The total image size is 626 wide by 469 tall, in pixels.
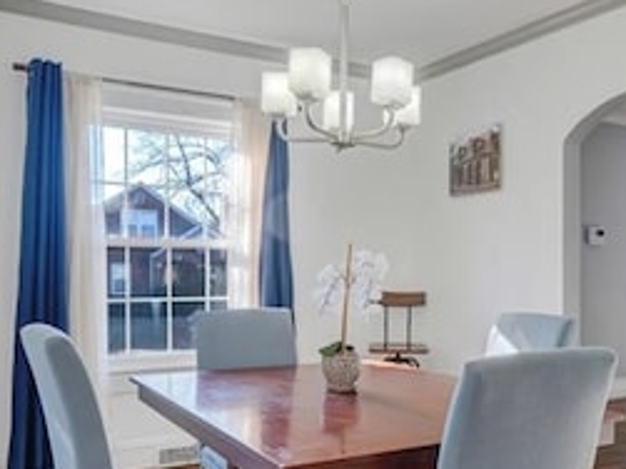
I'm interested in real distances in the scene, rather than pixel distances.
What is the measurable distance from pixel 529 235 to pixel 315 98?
2.10m

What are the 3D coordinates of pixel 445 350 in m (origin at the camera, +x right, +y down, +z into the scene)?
(0.92, 0.79, 4.86)

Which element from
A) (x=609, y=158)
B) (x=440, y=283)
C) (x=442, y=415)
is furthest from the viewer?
(x=609, y=158)

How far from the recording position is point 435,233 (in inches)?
197

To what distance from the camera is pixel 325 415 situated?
2.17 metres

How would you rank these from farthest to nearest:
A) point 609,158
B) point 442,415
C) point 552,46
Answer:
1. point 609,158
2. point 552,46
3. point 442,415

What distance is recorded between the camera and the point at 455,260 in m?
4.78

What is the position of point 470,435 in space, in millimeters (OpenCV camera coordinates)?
(341, 432, 1509)

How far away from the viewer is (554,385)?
1.55 m

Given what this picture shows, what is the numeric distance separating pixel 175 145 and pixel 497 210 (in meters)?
1.98

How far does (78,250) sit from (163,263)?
1.74ft

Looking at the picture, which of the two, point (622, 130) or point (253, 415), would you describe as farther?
point (622, 130)

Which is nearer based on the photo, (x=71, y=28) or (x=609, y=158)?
(x=71, y=28)

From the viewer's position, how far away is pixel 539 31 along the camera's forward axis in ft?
13.3

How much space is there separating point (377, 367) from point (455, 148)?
6.94ft

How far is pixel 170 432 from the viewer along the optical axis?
4.42m

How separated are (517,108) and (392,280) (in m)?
1.58

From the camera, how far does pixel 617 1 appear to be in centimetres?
350

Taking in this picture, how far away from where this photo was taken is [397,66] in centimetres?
257

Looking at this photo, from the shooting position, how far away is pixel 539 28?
13.2ft

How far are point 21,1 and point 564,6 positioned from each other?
111 inches

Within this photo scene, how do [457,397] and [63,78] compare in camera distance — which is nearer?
[457,397]

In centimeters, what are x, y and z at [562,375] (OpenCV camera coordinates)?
(56, 32, 155)
